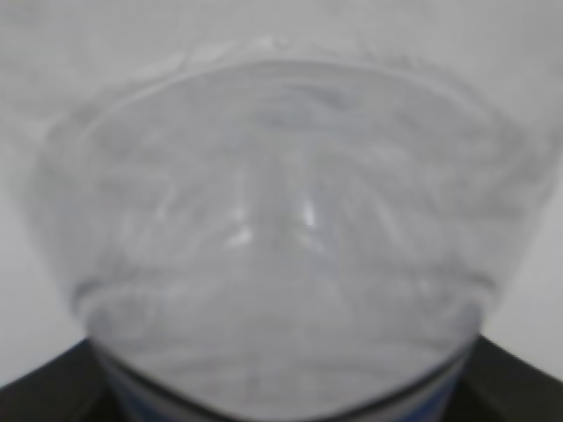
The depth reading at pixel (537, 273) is 226 millimetres.
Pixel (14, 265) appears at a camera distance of 236 millimetres.
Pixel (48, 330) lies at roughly 204 millimetres from the camera.
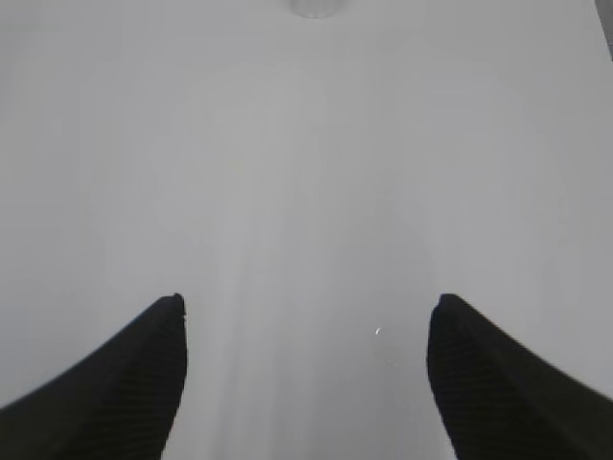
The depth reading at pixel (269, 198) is 365 millimetres.
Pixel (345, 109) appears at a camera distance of 402 millimetres.
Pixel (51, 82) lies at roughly 434 millimetres from the camera.
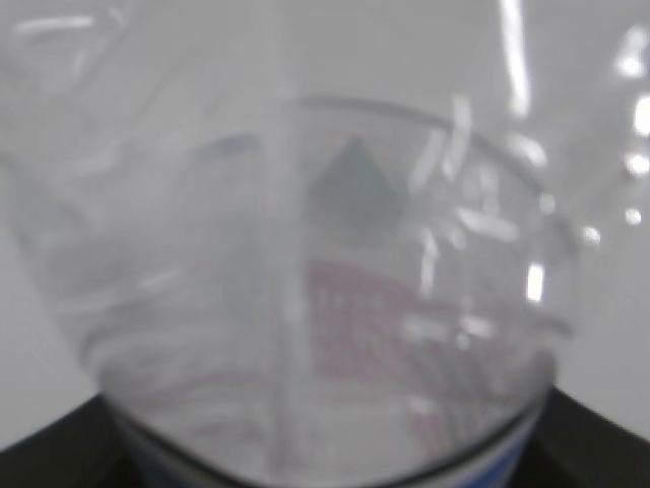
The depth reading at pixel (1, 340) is 257 millimetres.
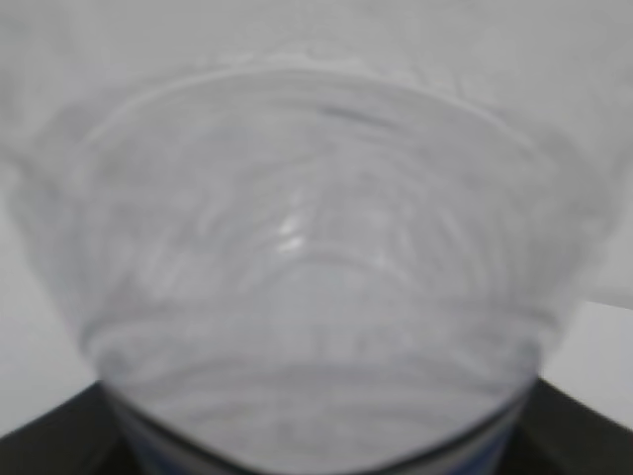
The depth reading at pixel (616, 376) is 288 millimetres.
